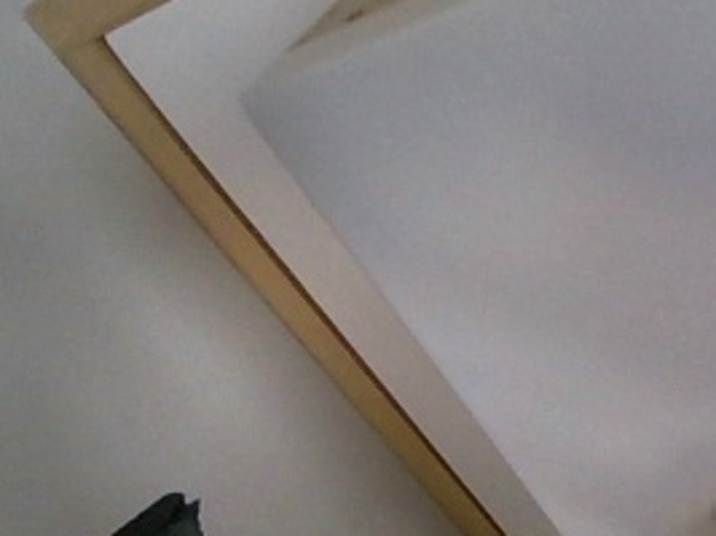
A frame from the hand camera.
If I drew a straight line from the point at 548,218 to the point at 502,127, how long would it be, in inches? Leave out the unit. 0.4
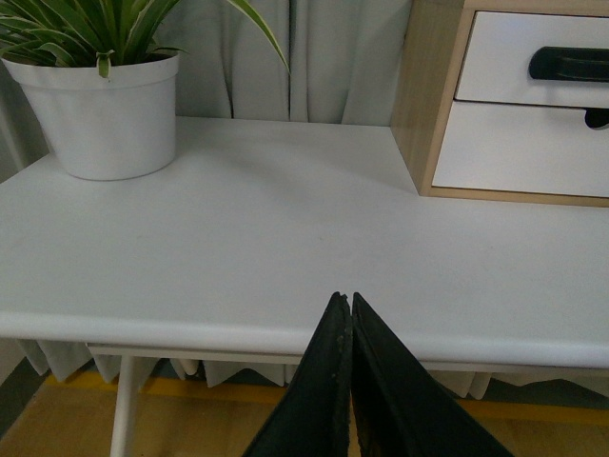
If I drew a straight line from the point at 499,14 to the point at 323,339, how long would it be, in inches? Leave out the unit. 14.9
